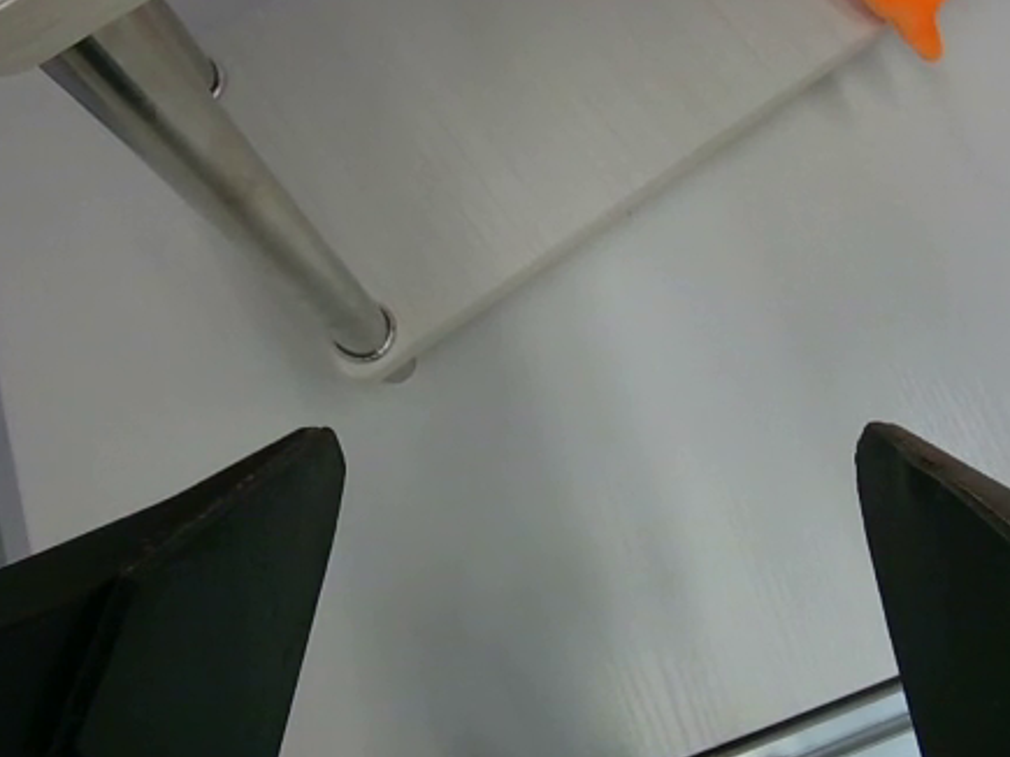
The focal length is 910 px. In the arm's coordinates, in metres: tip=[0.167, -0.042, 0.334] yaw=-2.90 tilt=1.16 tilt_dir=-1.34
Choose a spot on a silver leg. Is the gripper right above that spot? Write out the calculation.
Silver leg: at (138, 75)
Spot straight below the gripper: (600, 554)
Offset right in the picture ≈ -0.093 m
Offset up in the picture ≈ 0.079 m
Picture right, in the arm's axes = (cos(yaw), sin(yaw)) = (cos(-2.90), sin(-2.90)) = (-0.971, -0.239)
Picture up, in the arm's axes = (-sin(yaw), cos(yaw)) = (0.239, -0.971)
Move = offset right × picture right + offset up × picture up = -0.093 × (-0.971, -0.239) + 0.079 × (0.239, -0.971) = (0.109, -0.054) m
New position = tip + move = (0.167, -0.042) + (0.109, -0.054) = (0.276, -0.096) m
Length of the move = √(0.109² + (-0.054)²) = 0.122 m
Lined up (within 0.02 m)? 0.122 ≥ 0.02, so no
